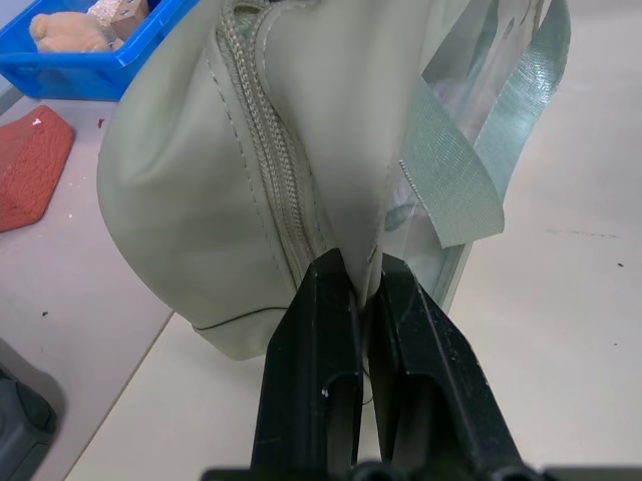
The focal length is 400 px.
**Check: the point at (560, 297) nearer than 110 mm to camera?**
Nope

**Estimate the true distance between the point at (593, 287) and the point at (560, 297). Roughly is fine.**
17 mm

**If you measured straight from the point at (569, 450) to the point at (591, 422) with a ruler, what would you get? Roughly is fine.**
16 mm

